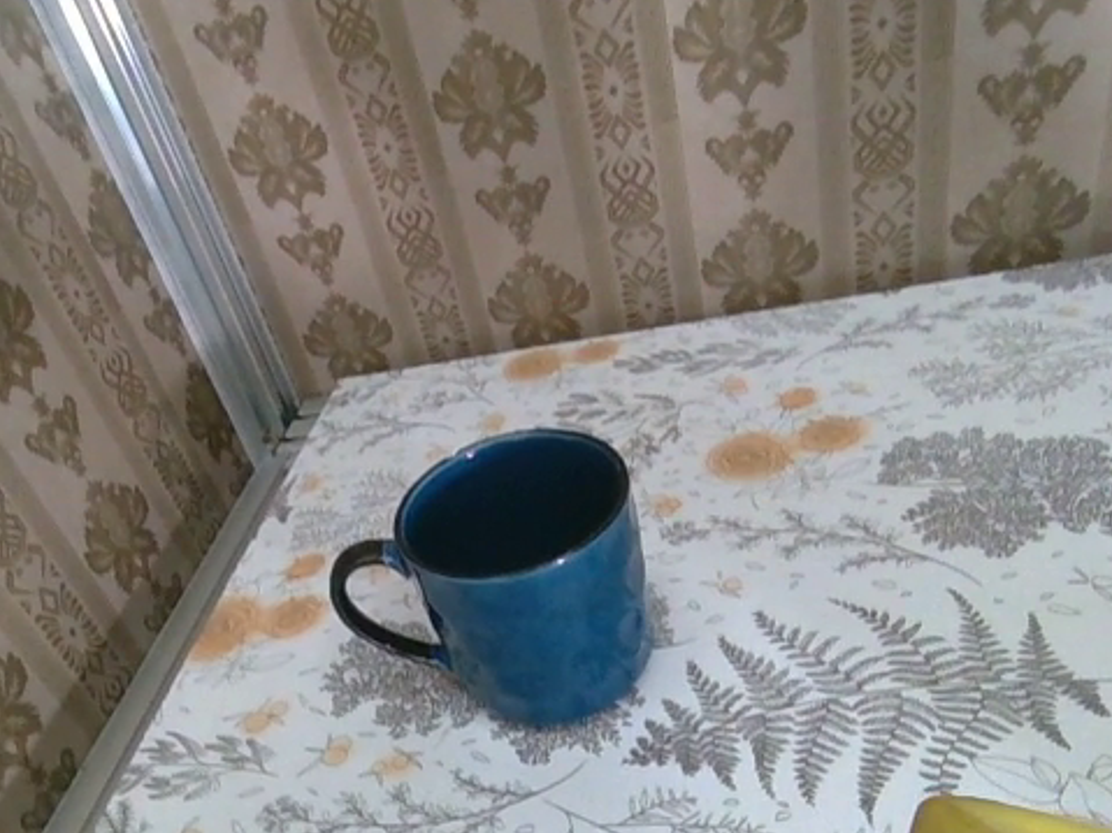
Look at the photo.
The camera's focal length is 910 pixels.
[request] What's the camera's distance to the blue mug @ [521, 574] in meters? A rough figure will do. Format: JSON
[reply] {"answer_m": 0.30}
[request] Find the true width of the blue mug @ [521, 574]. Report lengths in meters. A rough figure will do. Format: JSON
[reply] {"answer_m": 0.12}
